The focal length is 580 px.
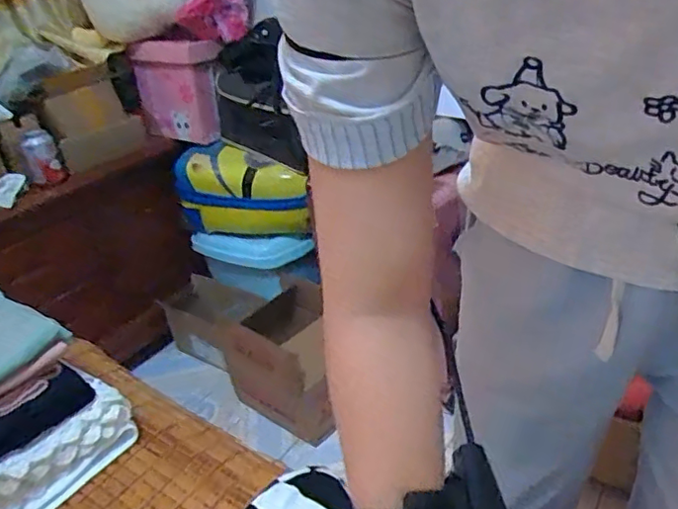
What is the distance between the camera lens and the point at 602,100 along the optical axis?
0.253m

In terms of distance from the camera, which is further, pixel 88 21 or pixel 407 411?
pixel 88 21

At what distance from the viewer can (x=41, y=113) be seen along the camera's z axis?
126.9 cm

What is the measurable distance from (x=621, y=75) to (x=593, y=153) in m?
0.066

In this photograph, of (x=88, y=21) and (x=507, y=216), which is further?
(x=88, y=21)

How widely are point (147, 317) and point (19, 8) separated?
831mm

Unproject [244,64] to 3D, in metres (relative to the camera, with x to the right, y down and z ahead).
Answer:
(-0.228, -0.464, 1.396)

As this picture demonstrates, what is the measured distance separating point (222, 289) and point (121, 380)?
3.315 feet

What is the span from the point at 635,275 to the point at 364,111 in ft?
0.797

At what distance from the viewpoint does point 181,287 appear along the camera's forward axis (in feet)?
5.612

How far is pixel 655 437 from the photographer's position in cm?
49.1

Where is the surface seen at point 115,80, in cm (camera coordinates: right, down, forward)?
(-54.0, -42.4, 141.0)

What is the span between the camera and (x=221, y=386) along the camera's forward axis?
152.9 centimetres

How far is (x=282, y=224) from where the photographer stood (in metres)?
1.487

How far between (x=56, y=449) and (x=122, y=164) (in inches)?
37.49

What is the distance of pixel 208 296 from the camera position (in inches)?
69.29

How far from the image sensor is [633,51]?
222 millimetres

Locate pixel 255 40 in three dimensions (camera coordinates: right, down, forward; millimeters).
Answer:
(-202, -523, 1388)

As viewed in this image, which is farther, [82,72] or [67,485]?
[82,72]

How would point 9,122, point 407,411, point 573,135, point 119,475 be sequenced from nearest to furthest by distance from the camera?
point 573,135
point 407,411
point 119,475
point 9,122

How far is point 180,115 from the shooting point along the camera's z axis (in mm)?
1561

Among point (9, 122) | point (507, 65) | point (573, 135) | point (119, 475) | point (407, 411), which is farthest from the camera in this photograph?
point (9, 122)

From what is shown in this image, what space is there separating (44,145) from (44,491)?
0.941 meters
